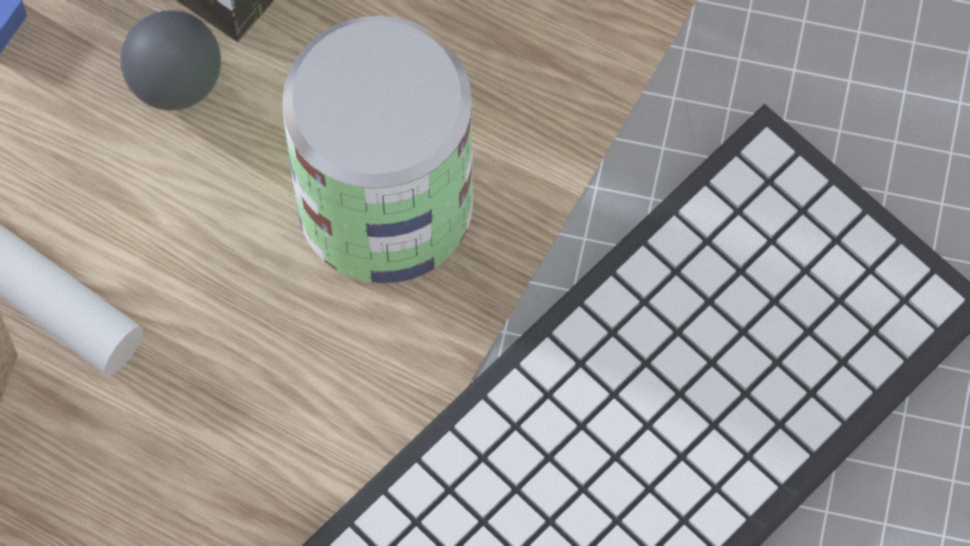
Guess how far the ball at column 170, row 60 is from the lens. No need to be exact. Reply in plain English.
Roughly 1.3 metres from the viewpoint.
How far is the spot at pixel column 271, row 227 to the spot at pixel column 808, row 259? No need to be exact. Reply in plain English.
Best guess: 0.2 metres.
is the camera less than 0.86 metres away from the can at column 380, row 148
No
